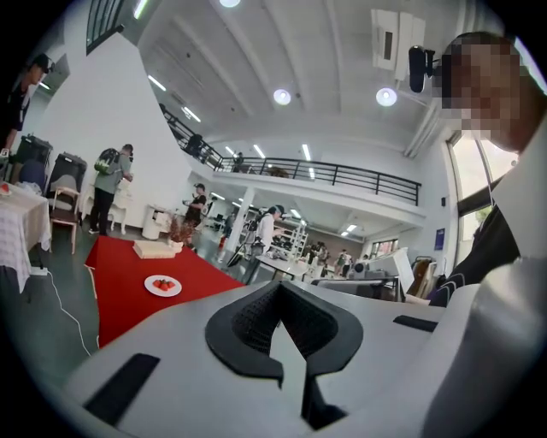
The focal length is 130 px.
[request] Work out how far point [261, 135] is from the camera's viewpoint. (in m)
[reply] Somewhere near 4.74 m.
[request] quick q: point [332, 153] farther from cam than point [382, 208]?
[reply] Yep.
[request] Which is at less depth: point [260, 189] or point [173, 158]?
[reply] Looks like point [173, 158].
